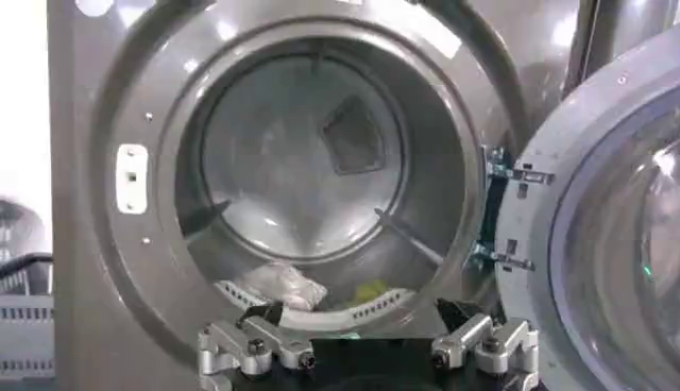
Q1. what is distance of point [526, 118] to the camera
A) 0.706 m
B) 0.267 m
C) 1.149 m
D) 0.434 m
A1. B

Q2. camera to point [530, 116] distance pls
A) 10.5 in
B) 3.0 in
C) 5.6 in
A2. A

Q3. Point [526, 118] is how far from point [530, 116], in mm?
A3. 4 mm

